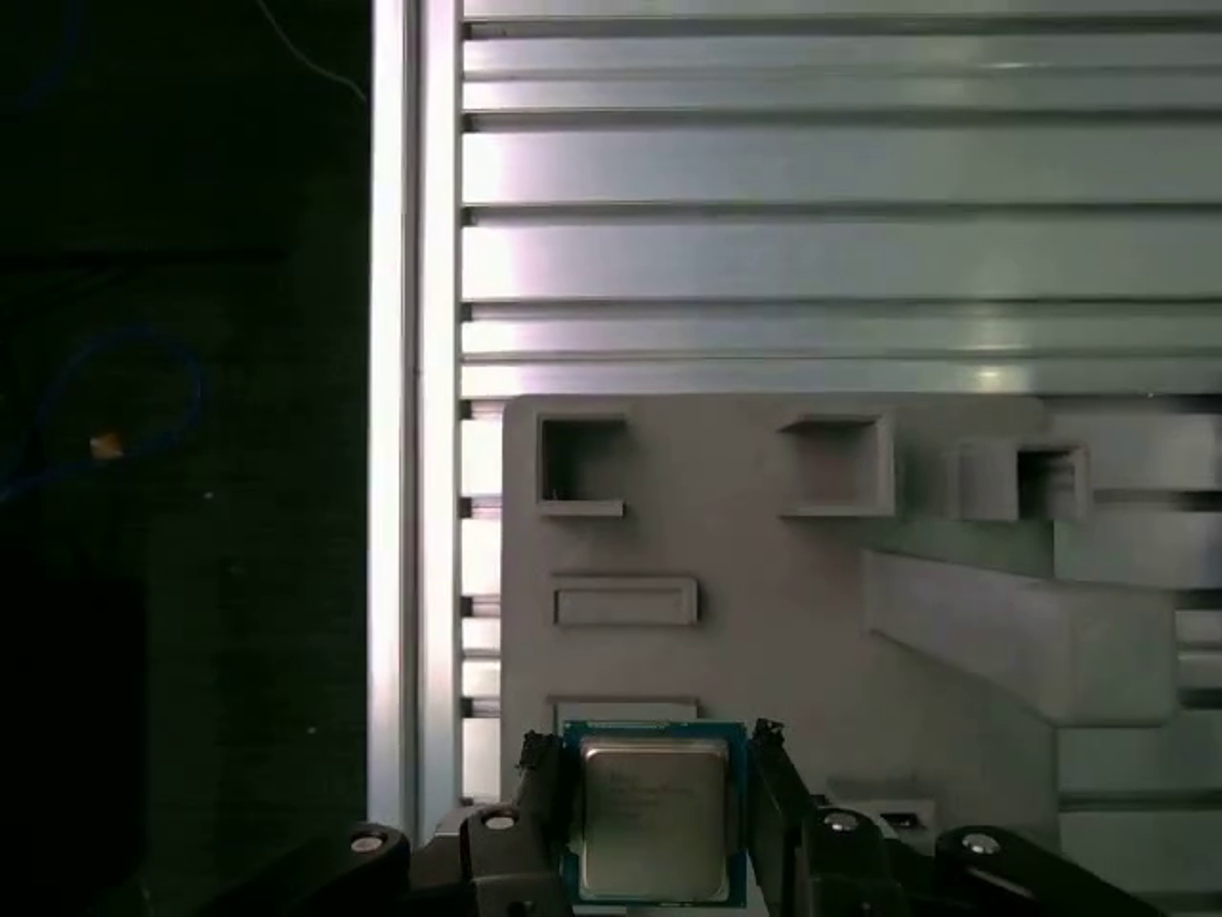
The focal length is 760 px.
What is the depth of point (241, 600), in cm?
114.3
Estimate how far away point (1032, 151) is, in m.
0.313
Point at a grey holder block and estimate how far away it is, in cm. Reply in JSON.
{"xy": [1083, 654], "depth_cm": 15.7}
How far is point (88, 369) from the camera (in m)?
1.162
